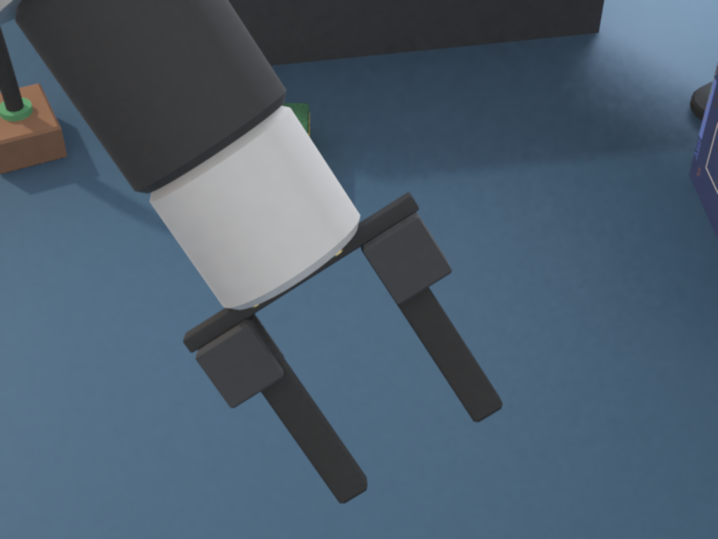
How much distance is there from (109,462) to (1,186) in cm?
27.7

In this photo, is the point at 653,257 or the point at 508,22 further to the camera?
the point at 508,22

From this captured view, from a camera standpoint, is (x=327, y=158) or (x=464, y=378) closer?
(x=464, y=378)

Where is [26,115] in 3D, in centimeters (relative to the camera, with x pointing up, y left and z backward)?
(11.4, 24.7, -83.4)

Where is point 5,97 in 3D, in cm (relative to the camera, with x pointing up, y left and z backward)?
(12.6, 25.9, -82.2)

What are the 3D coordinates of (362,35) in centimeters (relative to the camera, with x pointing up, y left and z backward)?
(19.5, -0.3, -93.7)

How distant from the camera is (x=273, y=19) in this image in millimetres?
911

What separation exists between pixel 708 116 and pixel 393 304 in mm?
264

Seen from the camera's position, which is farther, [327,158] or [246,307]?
[327,158]

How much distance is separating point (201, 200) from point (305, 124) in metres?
0.462

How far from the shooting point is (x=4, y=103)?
0.830 meters

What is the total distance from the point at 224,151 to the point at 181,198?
22mm

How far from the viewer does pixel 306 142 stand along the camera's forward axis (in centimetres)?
39.0

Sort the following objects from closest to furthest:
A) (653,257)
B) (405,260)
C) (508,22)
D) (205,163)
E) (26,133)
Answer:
(205,163)
(405,260)
(653,257)
(26,133)
(508,22)

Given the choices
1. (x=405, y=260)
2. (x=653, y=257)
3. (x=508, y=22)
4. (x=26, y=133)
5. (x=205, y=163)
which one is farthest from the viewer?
(x=508, y=22)

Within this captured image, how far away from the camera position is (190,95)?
0.362 meters

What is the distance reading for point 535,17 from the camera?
95.7 centimetres

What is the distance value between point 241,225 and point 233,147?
0.026m

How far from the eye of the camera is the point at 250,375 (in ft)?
1.336

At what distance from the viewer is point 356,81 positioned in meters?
0.924

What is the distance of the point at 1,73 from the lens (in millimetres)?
805

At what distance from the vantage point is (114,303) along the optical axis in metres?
0.734

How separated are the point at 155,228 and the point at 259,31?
0.218 m
